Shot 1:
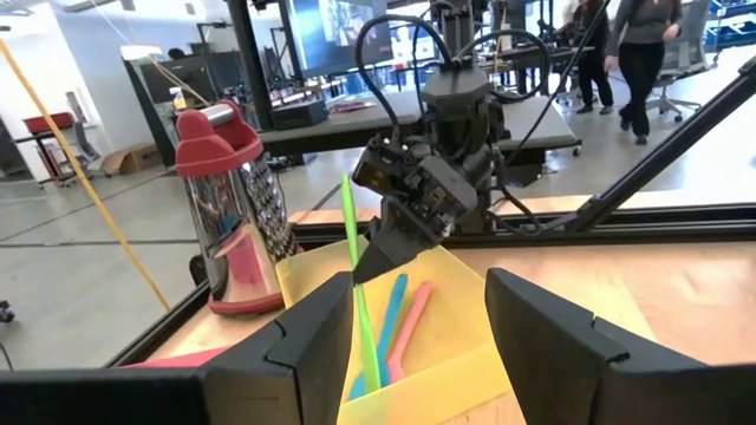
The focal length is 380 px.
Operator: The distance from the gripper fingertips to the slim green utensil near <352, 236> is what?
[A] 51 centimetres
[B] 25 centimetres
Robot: [B]
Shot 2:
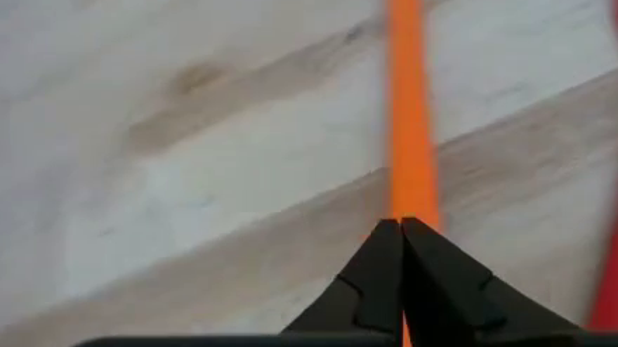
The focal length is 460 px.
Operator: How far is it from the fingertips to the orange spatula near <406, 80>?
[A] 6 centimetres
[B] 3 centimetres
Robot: [A]
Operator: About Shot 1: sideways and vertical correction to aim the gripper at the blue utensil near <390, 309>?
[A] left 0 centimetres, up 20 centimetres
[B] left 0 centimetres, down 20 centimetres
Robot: [B]
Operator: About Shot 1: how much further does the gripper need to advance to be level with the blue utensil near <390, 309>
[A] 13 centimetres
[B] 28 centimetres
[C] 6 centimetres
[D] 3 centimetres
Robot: [B]
